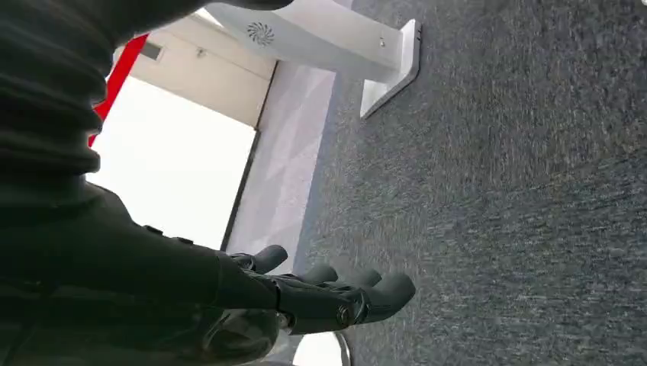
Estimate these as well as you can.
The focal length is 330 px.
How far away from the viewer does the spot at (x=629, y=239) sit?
The spot at (x=629, y=239) sits about 449 mm away.
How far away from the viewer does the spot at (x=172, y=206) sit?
The spot at (x=172, y=206) sits about 3156 mm away.
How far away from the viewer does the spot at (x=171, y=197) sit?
The spot at (x=171, y=197) sits about 3164 mm away.
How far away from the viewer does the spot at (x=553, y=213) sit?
The spot at (x=553, y=213) sits about 548 mm away.
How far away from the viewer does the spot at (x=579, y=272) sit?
The spot at (x=579, y=272) sits about 486 mm away.
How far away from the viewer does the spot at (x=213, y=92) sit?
The spot at (x=213, y=92) sits about 3673 mm away.
